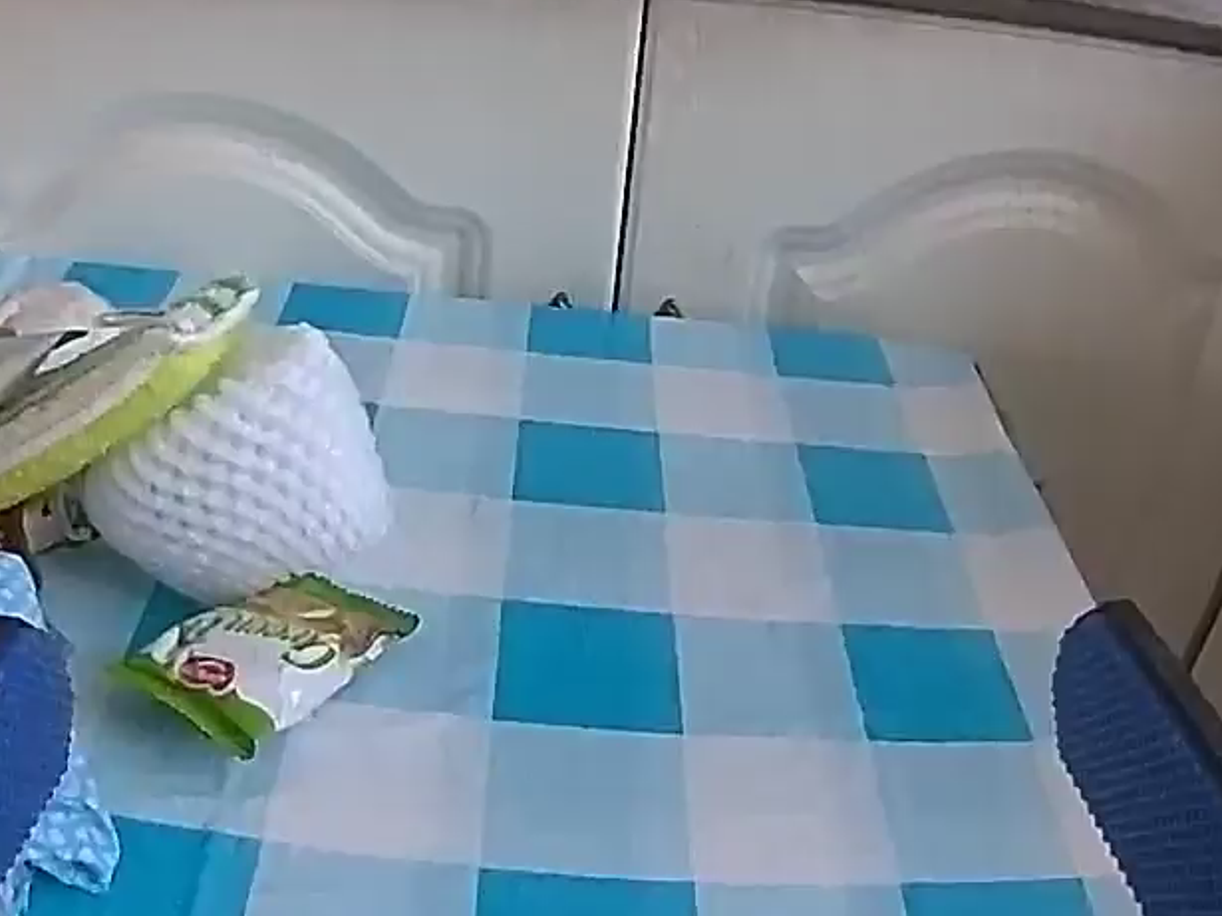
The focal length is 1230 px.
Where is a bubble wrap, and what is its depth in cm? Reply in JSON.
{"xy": [261, 477], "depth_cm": 34.4}
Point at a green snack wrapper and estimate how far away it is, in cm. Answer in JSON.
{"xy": [249, 666], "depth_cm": 31.7}
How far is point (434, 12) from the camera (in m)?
0.538
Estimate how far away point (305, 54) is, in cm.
54.4
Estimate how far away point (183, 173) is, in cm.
56.6
